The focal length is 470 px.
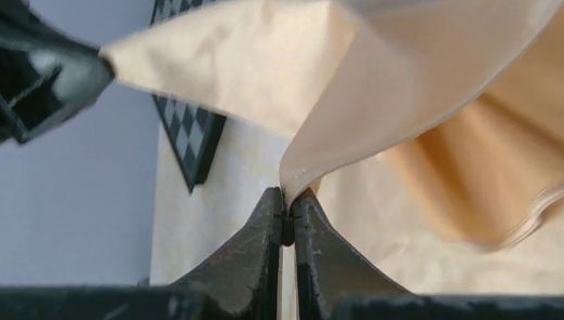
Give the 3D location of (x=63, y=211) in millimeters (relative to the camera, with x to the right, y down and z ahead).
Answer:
(-372, 86, 819)

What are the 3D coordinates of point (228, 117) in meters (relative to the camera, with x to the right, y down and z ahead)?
(-0.064, -0.052, 0.565)

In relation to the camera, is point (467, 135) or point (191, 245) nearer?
point (467, 135)

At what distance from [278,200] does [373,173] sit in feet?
0.77

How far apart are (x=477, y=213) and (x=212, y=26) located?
17.9cm

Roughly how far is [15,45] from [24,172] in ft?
1.85

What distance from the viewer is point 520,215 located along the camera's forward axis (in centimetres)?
24.0

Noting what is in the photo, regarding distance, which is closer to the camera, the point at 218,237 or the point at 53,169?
the point at 218,237

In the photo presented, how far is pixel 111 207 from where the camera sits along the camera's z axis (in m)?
0.86

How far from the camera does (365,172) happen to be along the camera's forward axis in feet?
1.17

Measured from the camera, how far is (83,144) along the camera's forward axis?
808mm

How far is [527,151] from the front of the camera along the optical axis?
0.23m

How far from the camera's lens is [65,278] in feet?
2.79

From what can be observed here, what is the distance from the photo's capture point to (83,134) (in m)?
0.80

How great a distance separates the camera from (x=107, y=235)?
0.87m

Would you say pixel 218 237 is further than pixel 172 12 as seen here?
No
